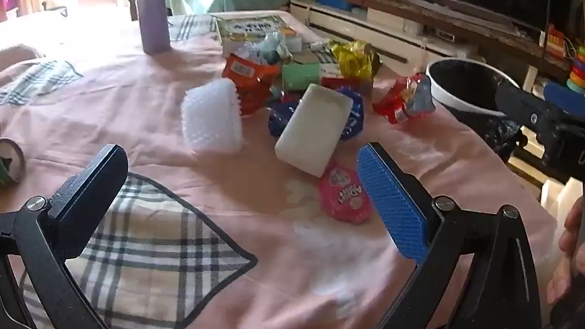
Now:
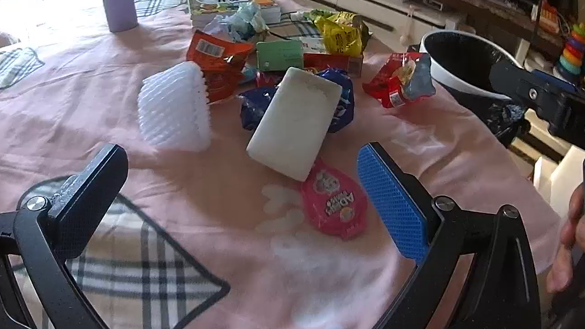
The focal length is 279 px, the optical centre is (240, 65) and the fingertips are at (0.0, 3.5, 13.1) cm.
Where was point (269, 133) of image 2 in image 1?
[293, 136]
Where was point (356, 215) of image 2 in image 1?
[363, 204]
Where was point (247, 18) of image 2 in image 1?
[273, 46]
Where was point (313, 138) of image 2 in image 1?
[328, 141]
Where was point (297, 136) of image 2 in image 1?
[315, 139]
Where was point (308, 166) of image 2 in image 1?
[324, 164]
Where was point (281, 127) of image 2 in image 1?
[302, 132]
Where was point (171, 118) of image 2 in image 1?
[211, 124]
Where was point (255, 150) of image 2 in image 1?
[281, 150]
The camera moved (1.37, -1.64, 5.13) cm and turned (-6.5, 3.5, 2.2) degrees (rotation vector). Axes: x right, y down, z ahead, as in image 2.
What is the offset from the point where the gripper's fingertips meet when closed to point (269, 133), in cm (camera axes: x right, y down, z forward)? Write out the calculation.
Same point in image 1: (293, 136)
Lens distortion: small
Corrected for the turn = (293, 136) rotated by (6.5, -3.5, -2.2) degrees = (277, 101)
Shift in y = 101 − 133 = -32 px
Pixels from centre = 101 − 65 = 36 px
Depth = (focal length × move down − pixels from centre × move ahead) ÷ shift = (279 × (-1.64) − 36 × 5.13) ÷ (-32) = (-457.56 − 184.68) ÷ (-32) = -642.24 ÷ (-32) = 20.1 cm
Right of the camera = (x − centre x) × depth ÷ focal length = (269 − 240) × 20.1 ÷ 279 = 2.1 cm
Down from the camera = (y − centre y) × depth ÷ focal length = (133 − 65) × 20.1 ÷ 279 = 4.9 cm
Offset = (right, down, depth) − fingertips = (2.1, 4.9, 20.1) − (0.0, 3.5, 13.1) = (2.1, 1.4, 7.0) cm
Would the fingertips close on that exact spot? no
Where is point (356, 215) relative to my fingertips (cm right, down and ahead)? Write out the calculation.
Same point in image 1: (363, 204)
Lens distortion: large, but it mostly cancels out here
Corrected for the turn = (363, 204) rotated by (6.5, -3.5, -2.2) degrees = (342, 160)
Shift in y = 160 − 215 = -55 px
Pixels from centre = 160 − 65 = 95 px
Depth = (focal length × move down − pixels from centre × move ahead) ÷ shift = (279 × (-1.64) − 95 × 5.13) ÷ (-55) = (-457.56 − 487.35) ÷ (-55) = -944.91 ÷ (-55) = 17.2 cm
Right of the camera ≈ 8.6 cm
Down from the camera ≈ 11.1 cm
Offset = (right, down, depth) − fingertips = (8.6, 11.1, 17.2) − (0.0, 3.5, 13.1) = (8.6, 7.6, 4.1) cm
Would the fingertips close on that exact spot? no
